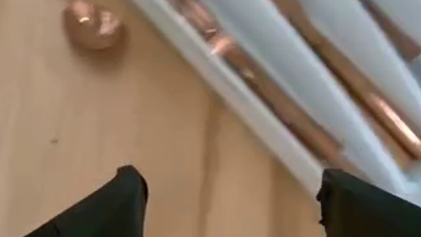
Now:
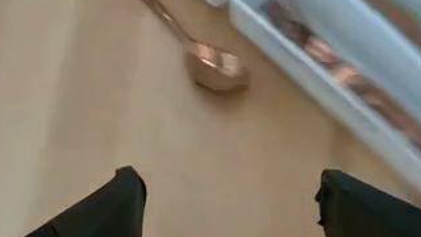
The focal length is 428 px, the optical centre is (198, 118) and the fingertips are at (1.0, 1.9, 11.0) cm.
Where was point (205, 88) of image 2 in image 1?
[81, 47]
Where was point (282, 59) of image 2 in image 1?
[163, 25]
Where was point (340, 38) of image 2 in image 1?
[222, 10]
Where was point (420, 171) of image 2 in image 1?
[285, 144]
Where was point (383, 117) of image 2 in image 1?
[256, 91]
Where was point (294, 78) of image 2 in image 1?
[172, 44]
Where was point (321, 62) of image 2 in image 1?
[200, 32]
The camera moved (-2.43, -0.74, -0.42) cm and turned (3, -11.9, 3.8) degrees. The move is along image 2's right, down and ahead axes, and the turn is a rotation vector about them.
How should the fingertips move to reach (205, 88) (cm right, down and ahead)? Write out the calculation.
Match in image 1: (81, 47)
Lens distortion: small
Corrected for the turn = (81, 47) rotated by (-3, 11.9, -3.8) degrees = (170, 77)
Shift in x = 170 − 205 = -35 px
Pixels from centre = 170 − 198 = -28 px
Depth = (focal length × move right − pixels from centre × move ahead) / shift = (428 × (-2.43) − (-28) × (-0.42)) / (-35) = (-1040.04 − 11.76) / (-35) = -1051.8 / (-35) = 30.1 cm
Right of the camera = (x − centre x) × depth / focal length = (205 − 198) × 30.1 / 428 = 0.5 cm
Down from the camera = (y − centre y) × depth / focal length = (88 − 118) × 30.1 / 428 = -2.1 cm
Offset = (right, down, depth) − fingertips = (0.5, -2.1, 30.1) − (1.0, 1.9, 11.0) = (-0.5, -4.0, 19.1) cm
Between the fingers? no
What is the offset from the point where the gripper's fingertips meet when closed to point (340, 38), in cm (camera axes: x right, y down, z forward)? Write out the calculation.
Match in image 1: (222, 10)
Lens distortion: small
Corrected for the turn = (222, 10) rotated by (-3, 11.9, -3.8) degrees = (306, 26)
Shift in x = 306 − 340 = -34 px
Pixels from centre = 306 − 198 = 108 px
Depth = (focal length × move right − pixels from centre × move ahead) / shift = (428 × (-2.43) − 108 × (-0.42)) / (-34) = (-1040.04 − (-45.36)) / (-34) = -994.68 / (-34) = 29.3 cm
Right of the camera = (x − centre x) × depth / focal length = (340 − 198) × 29.3 / 428 = 9.7 cm
Down from the camera = (y − centre y) × depth / focal length = (38 − 118) × 29.3 / 428 = -5.5 cm
Offset = (right, down, depth) − fingertips = (9.7, -5.5, 29.3) − (1.0, 1.9, 11.0) = (8.7, -7.4, 18.3) cm
Between the fingers? no
